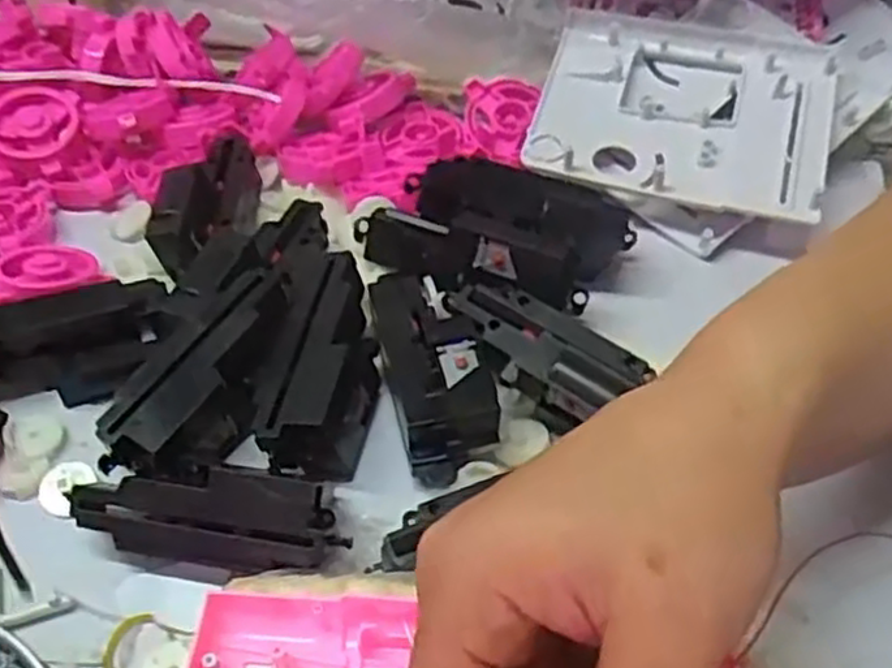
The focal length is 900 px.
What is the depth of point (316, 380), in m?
0.351
